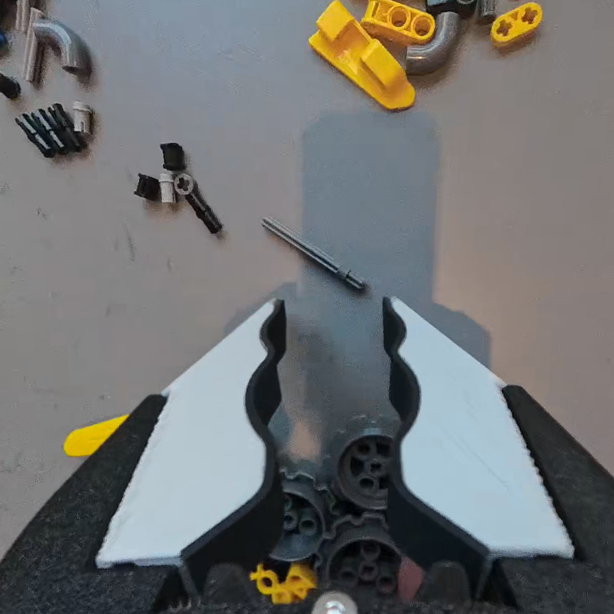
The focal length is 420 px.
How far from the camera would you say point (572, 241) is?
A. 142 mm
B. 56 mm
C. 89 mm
A
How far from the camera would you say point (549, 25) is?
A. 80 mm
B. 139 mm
B
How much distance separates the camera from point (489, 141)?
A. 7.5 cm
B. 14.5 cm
B
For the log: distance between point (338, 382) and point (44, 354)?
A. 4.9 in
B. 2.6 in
A
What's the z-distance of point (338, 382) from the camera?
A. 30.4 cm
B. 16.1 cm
B
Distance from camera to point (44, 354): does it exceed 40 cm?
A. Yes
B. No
B
